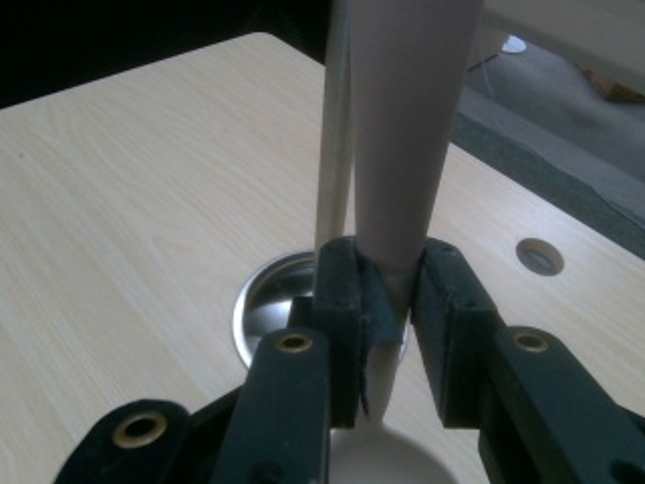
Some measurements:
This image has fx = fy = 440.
The distance between the lens and point <535, 122> is 179.3 centimeters.
Between point <148, 368> and point <585, 71>, the object deeper in the scene is point <585, 71>.
Point <176, 347> has a depth from the camera of 34.8 centimeters.
Measured point to point, point <1, 182> and point <611, 257> are 62.6 centimeters apart.
As the crow flies, point <585, 71> to point <148, 368> is 238.4 centimeters.
